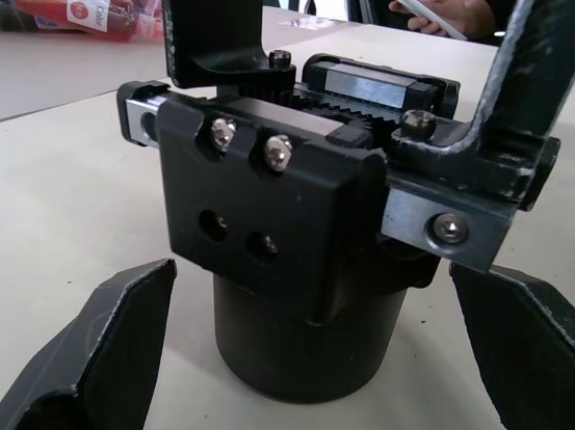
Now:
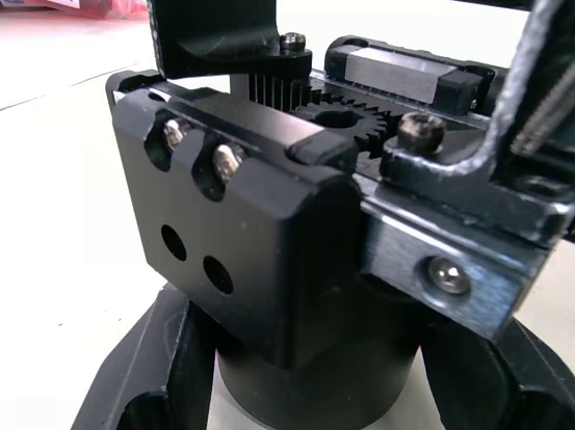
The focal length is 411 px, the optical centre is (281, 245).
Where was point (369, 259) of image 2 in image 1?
moved
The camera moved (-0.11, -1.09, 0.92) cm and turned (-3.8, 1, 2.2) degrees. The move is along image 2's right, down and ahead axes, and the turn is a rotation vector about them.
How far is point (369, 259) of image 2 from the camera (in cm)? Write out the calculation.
Match in image 1: it moved, so can't triangulate
Estimated depth ≈ 5.4 cm
